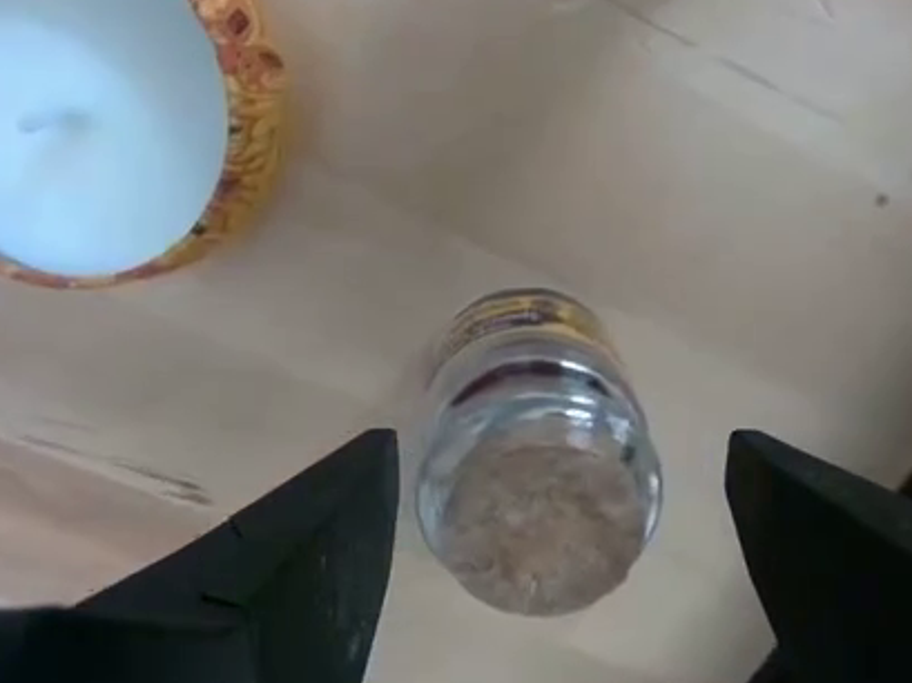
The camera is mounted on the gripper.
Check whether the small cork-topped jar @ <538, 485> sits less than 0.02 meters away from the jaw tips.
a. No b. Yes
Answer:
b. Yes
